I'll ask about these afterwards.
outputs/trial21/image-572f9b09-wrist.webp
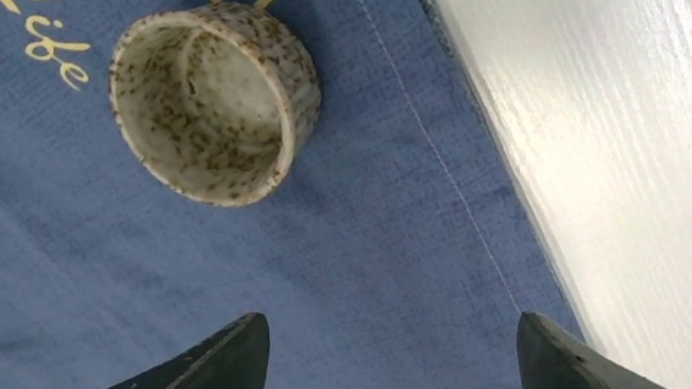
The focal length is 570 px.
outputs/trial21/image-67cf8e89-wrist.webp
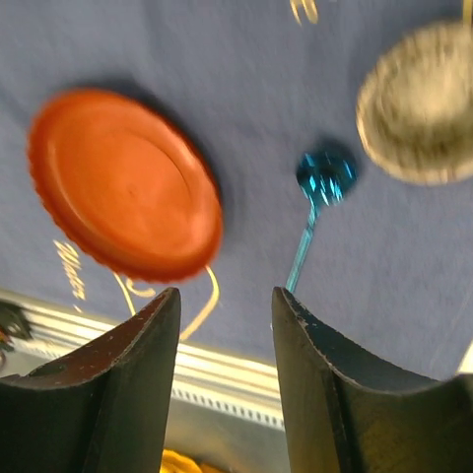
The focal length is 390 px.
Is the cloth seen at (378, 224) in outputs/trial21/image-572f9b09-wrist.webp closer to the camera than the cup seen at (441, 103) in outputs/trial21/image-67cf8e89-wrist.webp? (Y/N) N.
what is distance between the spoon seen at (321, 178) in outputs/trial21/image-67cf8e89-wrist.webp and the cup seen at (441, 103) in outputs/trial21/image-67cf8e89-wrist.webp 8 cm.
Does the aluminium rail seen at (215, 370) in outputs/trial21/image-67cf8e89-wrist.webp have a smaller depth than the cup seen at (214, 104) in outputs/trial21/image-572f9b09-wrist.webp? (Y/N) N.
